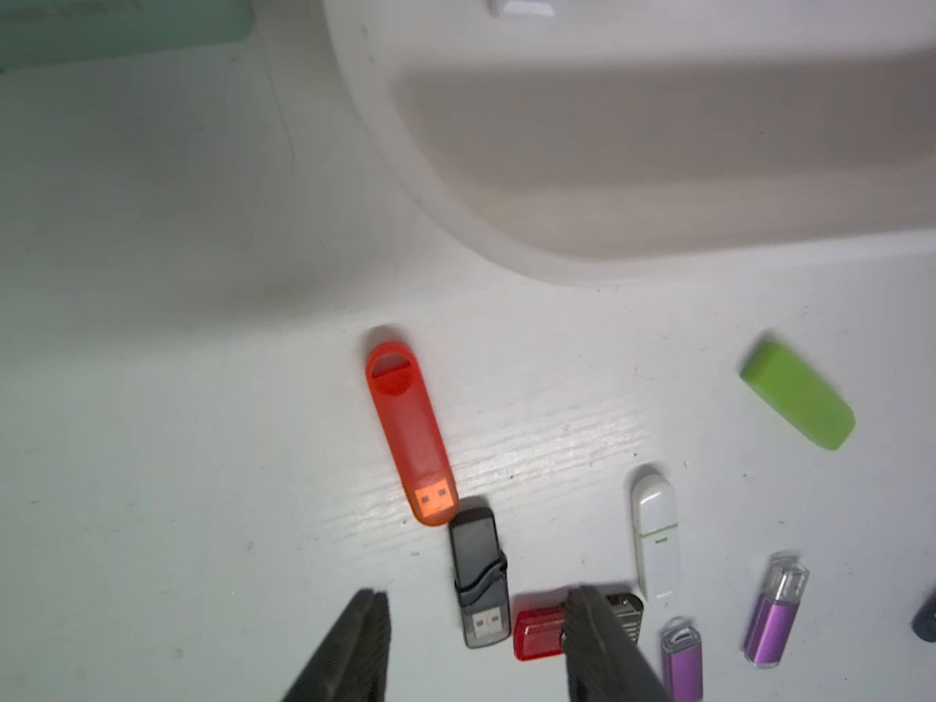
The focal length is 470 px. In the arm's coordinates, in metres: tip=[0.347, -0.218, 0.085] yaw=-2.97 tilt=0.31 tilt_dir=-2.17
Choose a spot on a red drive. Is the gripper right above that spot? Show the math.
Red drive: at (398, 388)
Going straight down, the gripper lands at: (441, 455)
Offset right in the picture ≈ -0.012 m
Offset up in the picture ≈ 0.023 m
Picture right, in the arm's axes = (cos(yaw), sin(yaw)) = (cos(-2.97), sin(-2.97)) = (-0.985, -0.171)
Picture up, in the arm's axes = (-sin(yaw), cos(yaw)) = (0.171, -0.985)
Move = offset right · picture right + offset up · picture up = -0.012 · (-0.985, -0.171) + 0.023 · (0.171, -0.985) = (0.016, -0.021) m
Target = tip + move = (0.347, -0.218) + (0.016, -0.021) = (0.363, -0.239) m
Distance to move = √(0.016² + (-0.021)²) = 0.026 m
Lined up (within 0.02 m)? 0.026 ≥ 0.02, so no
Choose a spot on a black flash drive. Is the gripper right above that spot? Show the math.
Black flash drive: at (477, 554)
Going straight down, the gripper lands at: (441, 455)
Offset right in the picture ≈ 0.012 m
Offset up in the picture ≈ -0.040 m
Picture right, in the arm's axes = (cos(yaw), sin(yaw)) = (cos(-2.97), sin(-2.97)) = (-0.985, -0.171)
Picture up, in the arm's axes = (-sin(yaw), cos(yaw)) = (0.171, -0.985)
Move = offset right · picture right + offset up · picture up = 0.012 · (-0.985, -0.171) + (-0.040) · (0.171, -0.985) = (-0.019, 0.037) m
Target = tip + move = (0.347, -0.218) + (-0.019, 0.037) = (0.328, -0.181) m
Distance to move = √((-0.019)² + 0.037²) = 0.042 m
Lined up (within 0.02 m)? 0.042 ≥ 0.02, so no
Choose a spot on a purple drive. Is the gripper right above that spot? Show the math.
Purple drive: at (784, 583)
Going straight down, the gripper lands at: (441, 455)
Offset right in the picture ≈ 0.155 m
Offset up in the picture ≈ -0.080 m
Picture right, in the arm's axes = (cos(yaw), sin(yaw)) = (cos(-2.97), sin(-2.97)) = (-0.985, -0.171)
Picture up, in the arm's axes = (-sin(yaw), cos(yaw)) = (0.171, -0.985)
Move = offset right · picture right + offset up · picture up = 0.155 · (-0.985, -0.171) + (-0.080) · (0.171, -0.985) = (-0.166, 0.052) m
Target = tip + move = (0.347, -0.218) + (-0.166, 0.052) = (0.181, -0.166) m
Distance to move = √((-0.166)² + 0.052²) = 0.174 m
Lined up (within 0.02 m)? 0.174 ≥ 0.02, so no
